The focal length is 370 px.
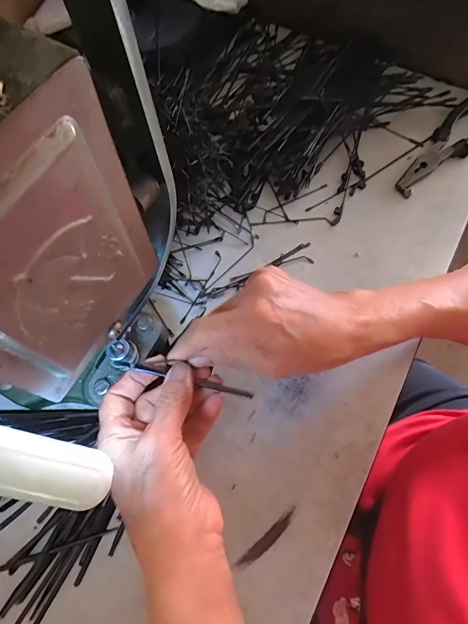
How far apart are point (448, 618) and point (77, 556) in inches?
9.75

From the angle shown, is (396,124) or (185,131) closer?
(185,131)

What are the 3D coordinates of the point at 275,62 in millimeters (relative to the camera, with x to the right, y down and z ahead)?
(49, -299, 448)

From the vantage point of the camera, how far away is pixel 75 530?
29.0cm

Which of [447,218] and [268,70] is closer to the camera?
[447,218]

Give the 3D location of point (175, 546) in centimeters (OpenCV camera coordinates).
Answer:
(-3.0, 12.0, 19.2)

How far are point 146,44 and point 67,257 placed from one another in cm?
41.3

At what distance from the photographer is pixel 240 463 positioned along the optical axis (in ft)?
1.012

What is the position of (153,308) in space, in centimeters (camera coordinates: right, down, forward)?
(-7.7, -0.3, 36.1)

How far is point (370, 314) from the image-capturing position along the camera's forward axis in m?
0.260

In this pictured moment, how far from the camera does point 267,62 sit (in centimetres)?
45.2

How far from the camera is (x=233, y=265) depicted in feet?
1.246

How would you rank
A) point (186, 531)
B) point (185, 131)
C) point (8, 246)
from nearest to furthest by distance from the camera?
point (8, 246) → point (186, 531) → point (185, 131)

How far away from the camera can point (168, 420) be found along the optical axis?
0.229 meters

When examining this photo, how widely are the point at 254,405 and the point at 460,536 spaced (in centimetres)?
16.6

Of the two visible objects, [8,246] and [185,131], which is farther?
[185,131]

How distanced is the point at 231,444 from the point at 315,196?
0.897 ft

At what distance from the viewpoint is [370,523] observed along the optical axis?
34.4 cm

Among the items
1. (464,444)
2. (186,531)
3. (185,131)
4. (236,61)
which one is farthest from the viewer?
(236,61)

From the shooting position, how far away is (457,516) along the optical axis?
0.244 m

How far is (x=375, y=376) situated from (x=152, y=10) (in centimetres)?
47.5

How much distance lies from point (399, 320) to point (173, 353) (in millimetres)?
160

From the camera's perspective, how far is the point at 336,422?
0.322m
